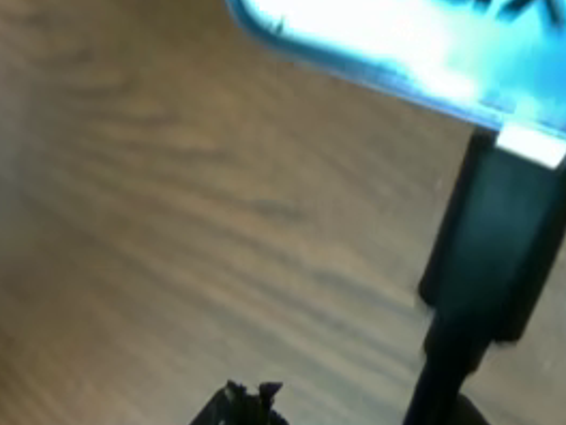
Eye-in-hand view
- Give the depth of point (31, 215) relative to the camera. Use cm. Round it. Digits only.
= 36
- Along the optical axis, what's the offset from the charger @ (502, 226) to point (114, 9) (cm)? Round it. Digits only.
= 28
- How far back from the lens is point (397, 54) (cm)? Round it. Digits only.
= 7
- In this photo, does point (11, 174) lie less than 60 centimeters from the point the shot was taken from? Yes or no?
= yes
